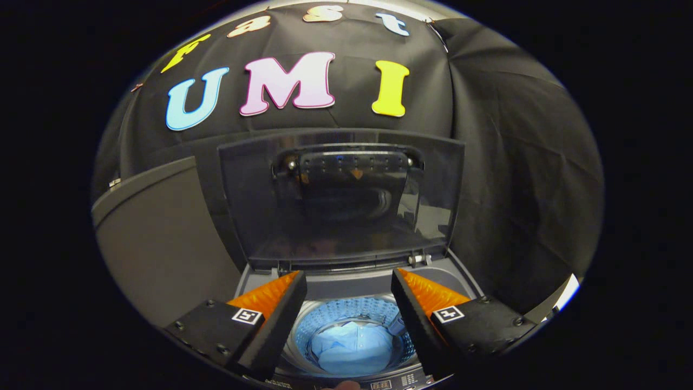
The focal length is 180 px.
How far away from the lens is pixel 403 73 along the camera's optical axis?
53.4cm

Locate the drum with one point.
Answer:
[346, 311]

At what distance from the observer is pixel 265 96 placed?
1.559ft

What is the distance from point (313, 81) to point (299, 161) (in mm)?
538

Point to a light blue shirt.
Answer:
[352, 346]

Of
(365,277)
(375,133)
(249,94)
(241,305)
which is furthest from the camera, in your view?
(249,94)

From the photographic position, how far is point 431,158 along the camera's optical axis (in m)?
0.219

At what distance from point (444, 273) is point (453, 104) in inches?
33.53

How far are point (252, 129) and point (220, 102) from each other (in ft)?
0.697

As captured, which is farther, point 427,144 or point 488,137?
point 488,137

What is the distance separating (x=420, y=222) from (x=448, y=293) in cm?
17.5

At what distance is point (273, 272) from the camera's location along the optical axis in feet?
0.789

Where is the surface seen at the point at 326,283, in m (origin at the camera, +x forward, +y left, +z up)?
(0.237, 0.036, -0.138)

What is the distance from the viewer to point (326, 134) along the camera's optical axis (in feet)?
0.632

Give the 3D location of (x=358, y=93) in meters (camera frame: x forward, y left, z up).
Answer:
(0.551, -0.032, 0.470)

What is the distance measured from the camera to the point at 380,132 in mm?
197

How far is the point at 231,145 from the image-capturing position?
0.184 m

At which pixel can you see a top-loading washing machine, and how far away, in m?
[433,273], 0.247 m

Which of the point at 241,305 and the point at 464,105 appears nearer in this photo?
the point at 241,305

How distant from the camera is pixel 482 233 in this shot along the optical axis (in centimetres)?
59.9
